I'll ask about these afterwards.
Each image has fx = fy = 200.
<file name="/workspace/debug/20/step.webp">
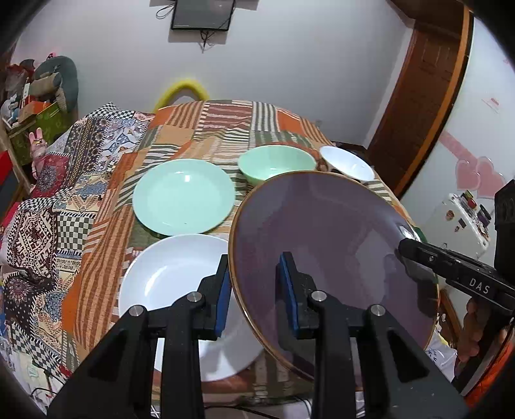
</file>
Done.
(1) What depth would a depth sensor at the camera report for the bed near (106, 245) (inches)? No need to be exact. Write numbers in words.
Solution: eleven inches
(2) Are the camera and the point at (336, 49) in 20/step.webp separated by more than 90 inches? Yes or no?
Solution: no
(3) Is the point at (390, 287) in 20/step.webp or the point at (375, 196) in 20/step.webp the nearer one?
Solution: the point at (390, 287) in 20/step.webp
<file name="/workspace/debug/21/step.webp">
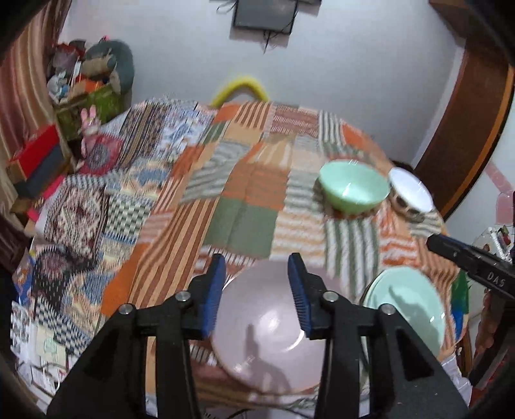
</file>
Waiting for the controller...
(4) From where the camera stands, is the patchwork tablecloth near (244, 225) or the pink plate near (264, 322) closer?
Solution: the pink plate
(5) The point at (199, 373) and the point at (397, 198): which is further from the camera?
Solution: the point at (397, 198)
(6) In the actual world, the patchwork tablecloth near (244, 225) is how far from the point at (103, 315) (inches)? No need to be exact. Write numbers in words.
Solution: thirteen inches
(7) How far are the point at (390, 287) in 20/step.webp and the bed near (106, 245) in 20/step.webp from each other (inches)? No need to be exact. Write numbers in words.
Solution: sixteen inches
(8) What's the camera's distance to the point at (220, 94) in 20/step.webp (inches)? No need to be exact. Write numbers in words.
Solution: fifty-three inches
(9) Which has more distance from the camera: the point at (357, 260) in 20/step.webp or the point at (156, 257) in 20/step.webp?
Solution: the point at (156, 257) in 20/step.webp
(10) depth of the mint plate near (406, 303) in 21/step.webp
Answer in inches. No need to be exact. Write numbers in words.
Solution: nine inches
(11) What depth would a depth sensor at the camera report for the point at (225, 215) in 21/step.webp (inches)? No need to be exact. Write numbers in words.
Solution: thirteen inches
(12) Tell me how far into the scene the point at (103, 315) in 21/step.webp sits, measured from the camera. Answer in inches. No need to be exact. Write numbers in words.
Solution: ten inches
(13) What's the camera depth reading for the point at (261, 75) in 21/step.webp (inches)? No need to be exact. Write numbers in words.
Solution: forty-eight inches
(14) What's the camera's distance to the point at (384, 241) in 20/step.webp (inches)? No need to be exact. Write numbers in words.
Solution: six inches
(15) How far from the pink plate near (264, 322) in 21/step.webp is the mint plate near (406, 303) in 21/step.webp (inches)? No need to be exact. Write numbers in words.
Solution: nine inches
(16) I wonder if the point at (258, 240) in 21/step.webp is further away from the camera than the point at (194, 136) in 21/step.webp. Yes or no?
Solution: no
